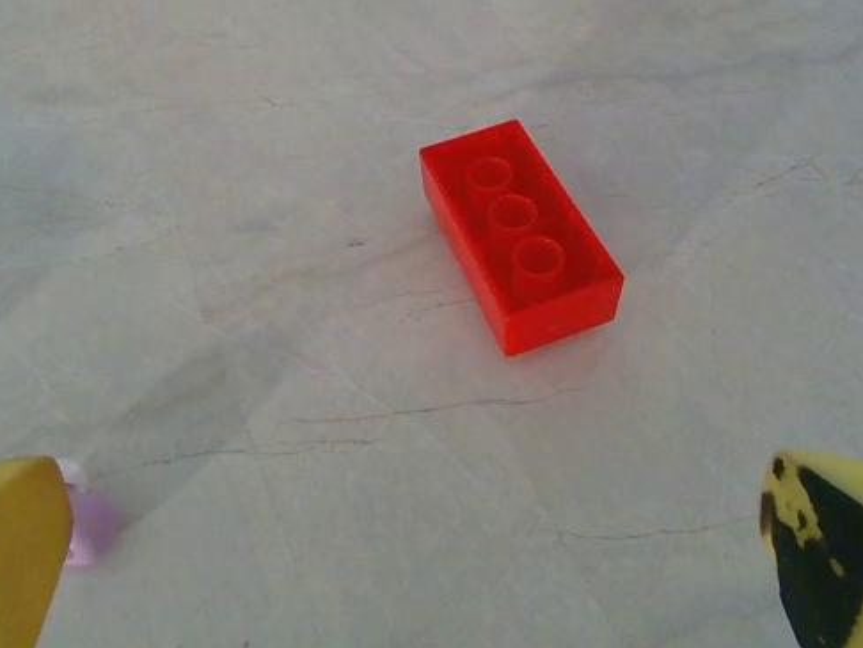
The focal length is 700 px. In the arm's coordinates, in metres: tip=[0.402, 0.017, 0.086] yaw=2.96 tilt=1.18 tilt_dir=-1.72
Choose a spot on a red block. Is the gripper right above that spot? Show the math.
Red block: pixel (519, 237)
Where the gripper would land: (441, 621)
Offset right in the image ≈ 0.025 m
Offset up in the image ≈ 0.083 m
Image right, in the arm's axes = (cos(yaw), sin(yaw)) = (cos(2.96), sin(2.96)) = (-0.984, 0.181)
Image up, in the arm's axes = (-sin(yaw), cos(yaw)) = (-0.181, -0.984)
Move = offset right · image right + offset up · image up = 0.025 · (-0.984, 0.181) + 0.083 · (-0.181, -0.984) = (-0.040, -0.077) m
Goal = tip + move = (0.402, 0.017) + (-0.040, -0.077) = (0.362, -0.060) m
Length of the move = √((-0.040)² + (-0.077)²) = 0.087 m
Lined up (within 0.02 m)? 0.087 ≥ 0.02, so no
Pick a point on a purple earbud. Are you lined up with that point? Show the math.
Purple earbud: pixel (87, 528)
Where the gripper would land: (441, 621)
Offset right in the image ≈ -0.078 m
Offset up in the image ≈ 0.018 m
Image right, in the arm's axes = (cos(yaw), sin(yaw)) = (cos(2.96), sin(2.96)) = (-0.984, 0.181)
Image up, in the arm's axes = (-sin(yaw), cos(yaw)) = (-0.181, -0.984)
Move = offset right · image right + offset up · image up = -0.078 · (-0.984, 0.181) + 0.018 · (-0.181, -0.984) = (0.073, -0.032) m
Goal = tip + move = (0.402, 0.017) + (0.073, -0.032) = (0.475, -0.015) m
Length of the move = √(0.073² + (-0.032)²) = 0.080 m
Lined up (within 0.02 m)? 0.080 ≥ 0.02, so no
